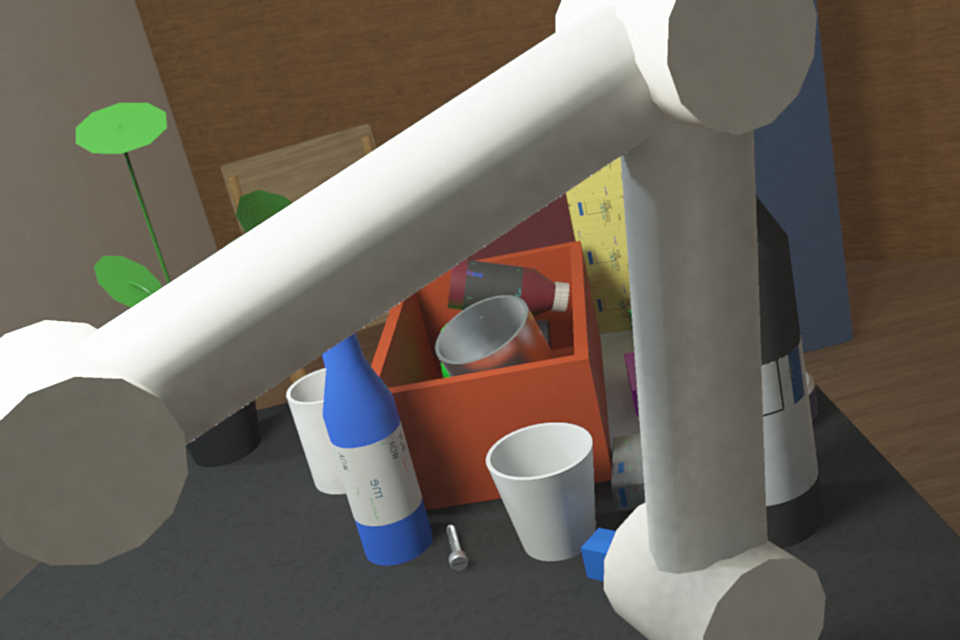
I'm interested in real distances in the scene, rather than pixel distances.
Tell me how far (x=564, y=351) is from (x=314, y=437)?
1.057ft

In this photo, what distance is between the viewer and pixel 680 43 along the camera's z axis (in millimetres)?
499

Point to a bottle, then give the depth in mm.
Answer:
(373, 458), 917 mm

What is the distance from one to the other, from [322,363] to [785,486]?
3.128 metres

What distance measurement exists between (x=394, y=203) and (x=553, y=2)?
3390 mm

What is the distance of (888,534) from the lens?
0.845 metres

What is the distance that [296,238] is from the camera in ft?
1.661

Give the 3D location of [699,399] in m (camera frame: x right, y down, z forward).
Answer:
(0.113, 0.041, 0.582)

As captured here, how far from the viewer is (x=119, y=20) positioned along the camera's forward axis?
14.645 feet

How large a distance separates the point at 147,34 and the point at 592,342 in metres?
3.974

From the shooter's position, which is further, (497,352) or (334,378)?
(497,352)

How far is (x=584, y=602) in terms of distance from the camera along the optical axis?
852 millimetres

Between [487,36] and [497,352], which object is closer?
[497,352]

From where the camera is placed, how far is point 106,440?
0.485m

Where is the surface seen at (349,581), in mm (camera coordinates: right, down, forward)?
(-109, 219, 948)

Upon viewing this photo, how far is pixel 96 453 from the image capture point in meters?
0.484

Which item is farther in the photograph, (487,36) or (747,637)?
(487,36)

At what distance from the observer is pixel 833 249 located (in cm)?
305.0
